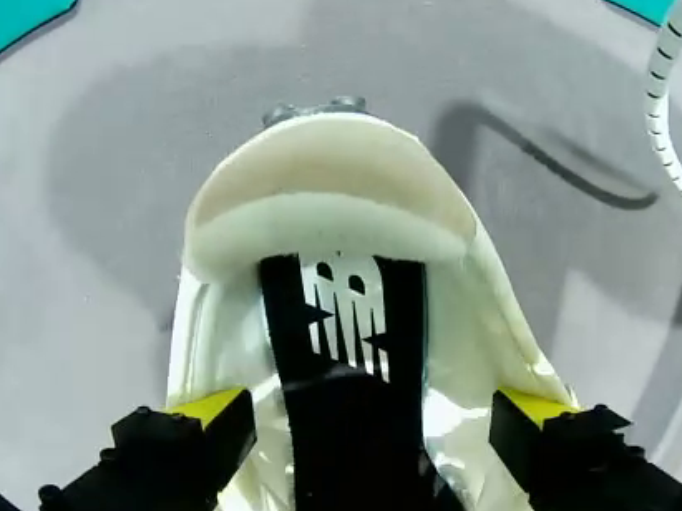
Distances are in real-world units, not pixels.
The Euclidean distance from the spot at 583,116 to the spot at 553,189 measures 6 centimeters.
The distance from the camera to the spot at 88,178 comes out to 15 centimeters.
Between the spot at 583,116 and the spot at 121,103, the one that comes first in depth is the spot at 121,103.
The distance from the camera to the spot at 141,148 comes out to 16 centimeters.
